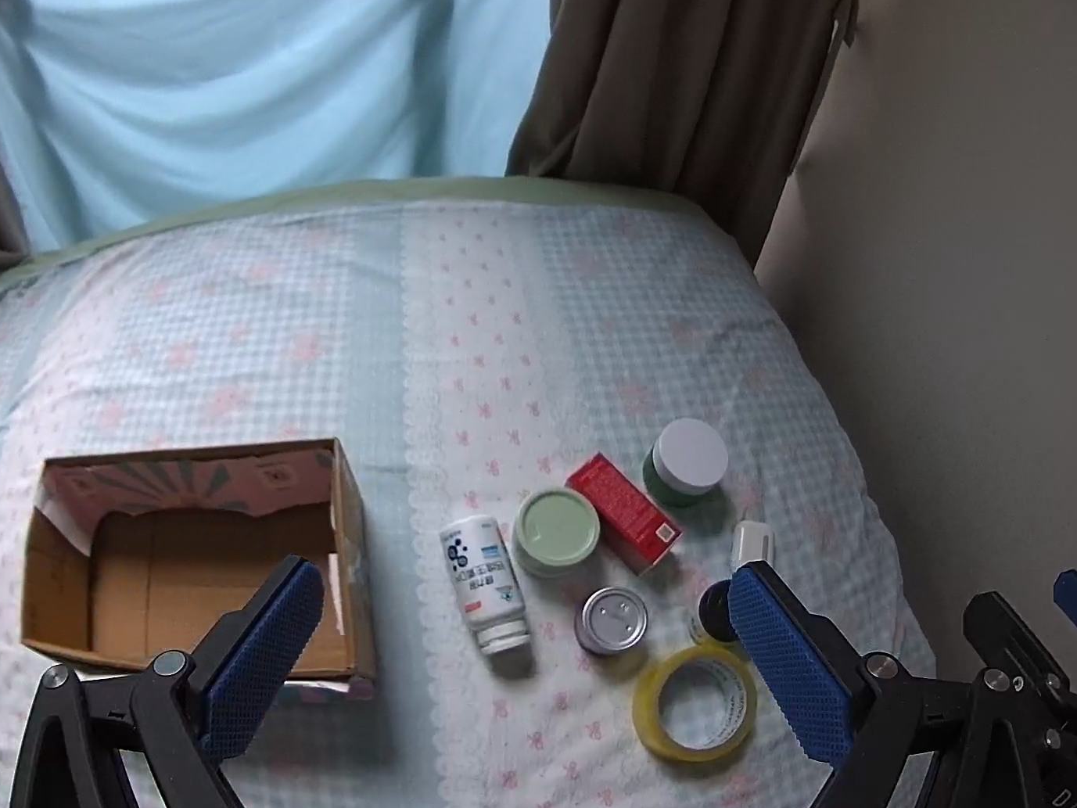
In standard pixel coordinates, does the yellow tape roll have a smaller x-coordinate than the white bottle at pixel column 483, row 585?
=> no
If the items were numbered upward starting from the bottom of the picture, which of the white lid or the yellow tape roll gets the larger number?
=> the white lid
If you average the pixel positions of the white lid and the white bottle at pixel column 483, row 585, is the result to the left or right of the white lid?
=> left
